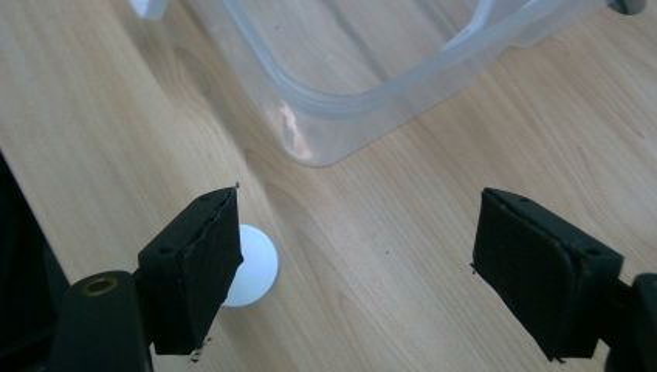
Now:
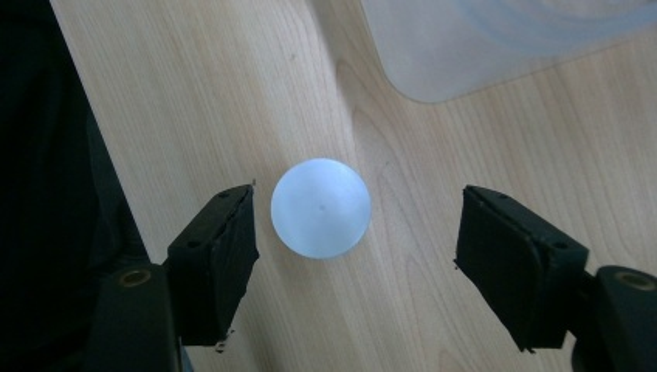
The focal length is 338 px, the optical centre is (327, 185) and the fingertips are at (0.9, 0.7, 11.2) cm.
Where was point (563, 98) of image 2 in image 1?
[428, 139]
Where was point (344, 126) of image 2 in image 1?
[261, 199]
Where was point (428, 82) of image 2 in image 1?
[319, 149]
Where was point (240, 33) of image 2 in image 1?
[164, 147]
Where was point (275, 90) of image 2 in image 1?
[199, 184]
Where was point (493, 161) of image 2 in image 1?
[389, 199]
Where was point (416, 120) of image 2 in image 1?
[318, 181]
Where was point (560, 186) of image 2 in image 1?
[449, 206]
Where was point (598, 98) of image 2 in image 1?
[455, 133]
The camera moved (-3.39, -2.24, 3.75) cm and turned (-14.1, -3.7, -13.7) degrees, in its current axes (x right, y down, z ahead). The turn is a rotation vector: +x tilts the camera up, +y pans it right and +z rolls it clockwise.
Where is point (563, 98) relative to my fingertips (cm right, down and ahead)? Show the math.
Match in image 1: (428, 139)
Lens distortion: small
With the camera's turn undone = (428, 139) rotated by (14.1, 3.7, 13.7) degrees = (478, 79)
Shift in x = 478 − 563 = -85 px
Pixels from centre = 478 − 327 = 151 px
Depth = (focal length × move right − pixels from centre × move ahead) / shift = (338 × (-3.39) − 151 × 3.75) / (-85) = (-1145.82 − 566.25) / (-85) = -1712.07 / (-85) = 20.1 cm
Right of the camera = (x − centre x) × depth / focal length = (563 − 327) × 20.1 / 338 = 14.0 cm
Down from the camera = (y − centre y) × depth / focal length = (98 − 185) × 20.1 / 338 = -5.2 cm
Offset = (right, down, depth) − fingertips = (14.0, -5.2, 20.1) − (0.9, 0.7, 11.2) = (13.1, -5.9, 8.9) cm
Between the fingers? no
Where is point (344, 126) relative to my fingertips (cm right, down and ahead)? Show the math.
Match in image 1: (261, 199)
Lens distortion: small
With the camera's turn undone = (261, 199) rotated by (14.1, 3.7, 13.7) degrees = (291, 102)
Shift in x = 291 − 344 = -53 px
Pixels from centre = 291 − 327 = -36 px
Depth = (focal length × move right − pixels from centre × move ahead) / shift = (338 × (-3.39) − (-36) × 3.75) / (-53) = (-1145.82 − (-135)) / (-53) = -1010.82 / (-53) = 19.1 cm
Right of the camera = (x − centre x) × depth / focal length = (344 − 327) × 19.1 / 338 = 1.0 cm
Down from the camera = (y − centre y) × depth / focal length = (126 − 185) × 19.1 / 338 = -3.3 cm
Offset = (right, down, depth) − fingertips = (1.0, -3.3, 19.1) − (0.9, 0.7, 11.2) = (0.1, -4.0, 7.9) cm
Between the fingers? no
